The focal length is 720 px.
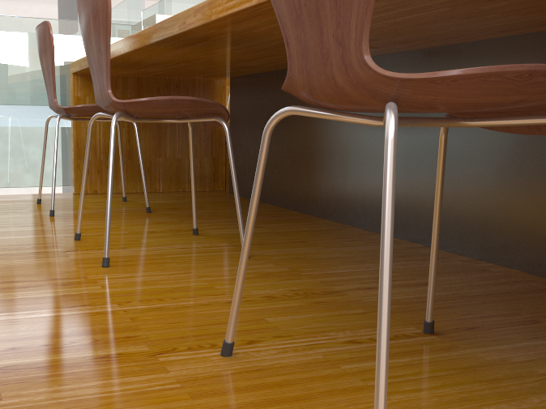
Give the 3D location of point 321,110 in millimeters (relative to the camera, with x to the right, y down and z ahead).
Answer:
(61, -120, 934)

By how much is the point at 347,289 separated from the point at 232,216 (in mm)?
1188

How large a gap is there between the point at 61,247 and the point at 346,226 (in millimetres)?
978

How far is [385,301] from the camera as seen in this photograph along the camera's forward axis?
0.70 meters

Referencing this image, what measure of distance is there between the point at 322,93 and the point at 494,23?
2.73 ft

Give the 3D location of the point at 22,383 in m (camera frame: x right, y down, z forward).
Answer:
(-0.33, 0.24, 0.92)

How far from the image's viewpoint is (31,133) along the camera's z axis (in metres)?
3.27

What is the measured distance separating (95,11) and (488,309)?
111 centimetres

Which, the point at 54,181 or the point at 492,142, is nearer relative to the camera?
the point at 492,142

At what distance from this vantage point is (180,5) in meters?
4.26

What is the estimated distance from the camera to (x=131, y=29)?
11.3 feet

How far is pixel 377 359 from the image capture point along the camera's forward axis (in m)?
0.70

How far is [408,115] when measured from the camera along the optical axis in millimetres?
2151

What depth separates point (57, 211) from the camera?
269 centimetres

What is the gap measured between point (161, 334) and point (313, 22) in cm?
57

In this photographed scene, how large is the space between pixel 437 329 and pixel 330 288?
327 millimetres

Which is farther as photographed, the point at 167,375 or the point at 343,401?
the point at 167,375

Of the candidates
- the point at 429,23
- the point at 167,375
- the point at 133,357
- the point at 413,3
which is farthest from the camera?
the point at 429,23

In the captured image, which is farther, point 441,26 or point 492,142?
point 492,142

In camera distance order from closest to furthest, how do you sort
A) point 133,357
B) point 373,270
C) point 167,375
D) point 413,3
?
1. point 167,375
2. point 133,357
3. point 413,3
4. point 373,270

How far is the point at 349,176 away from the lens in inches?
97.1

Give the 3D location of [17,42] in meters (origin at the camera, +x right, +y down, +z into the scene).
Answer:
(-1.15, -0.73, 3.20)

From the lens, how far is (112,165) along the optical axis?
170 cm
